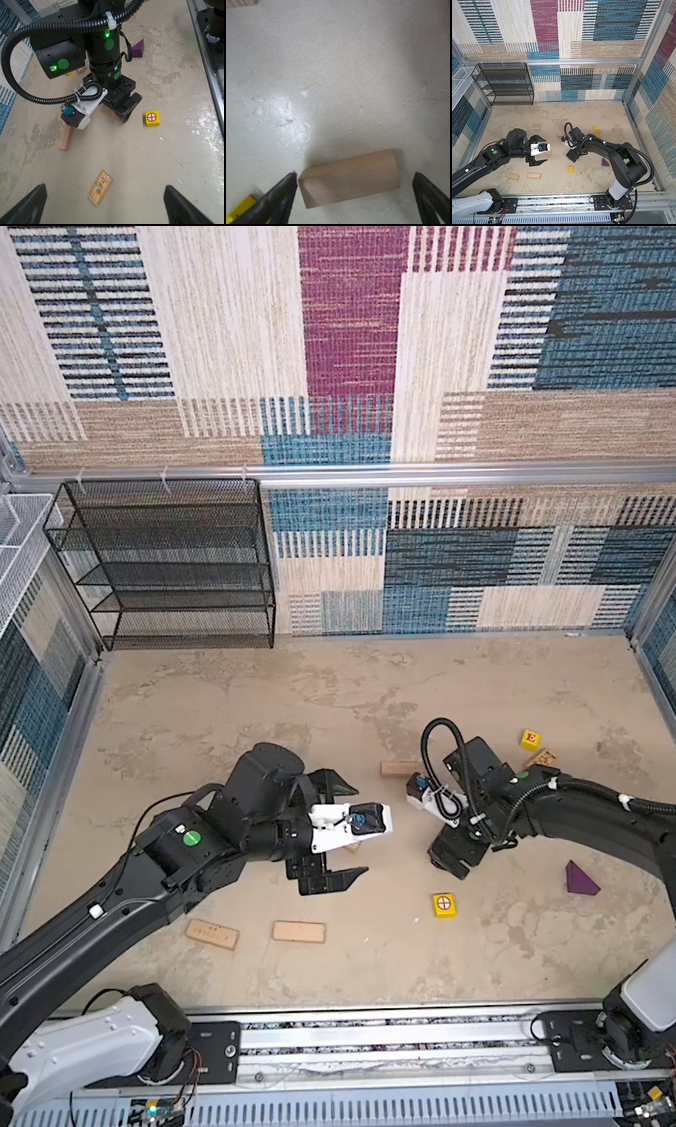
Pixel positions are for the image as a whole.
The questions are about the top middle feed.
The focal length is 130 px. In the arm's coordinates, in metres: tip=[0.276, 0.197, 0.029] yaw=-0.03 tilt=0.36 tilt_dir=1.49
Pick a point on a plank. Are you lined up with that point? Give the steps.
Plank: at (349, 178)
Spot straight below the gripper: (353, 179)
Offset right in the picture ~ -0.003 m
Offset up in the picture ~ 0.001 m
Picture right, in the arm's axes = (cos(yaw), sin(yaw)) = (cos(-0.03), sin(-0.03)) = (1.000, -0.030)
Picture up, in the arm's axes = (-sin(yaw), cos(yaw)) = (0.030, 1.000)
Move = offset right * picture right + offset up * picture up = -0.003 * (1.000, -0.030) + 0.001 * (0.030, 1.000) = (-0.003, 0.001) m
New position = tip + move = (0.276, 0.197) + (-0.003, 0.001) = (0.273, 0.198) m
Distance to move = sqrt((-0.003)**2 + 0.001**2) = 0.003 m
Lined up (within 0.02 m)? 0.003 < 0.02, so yes
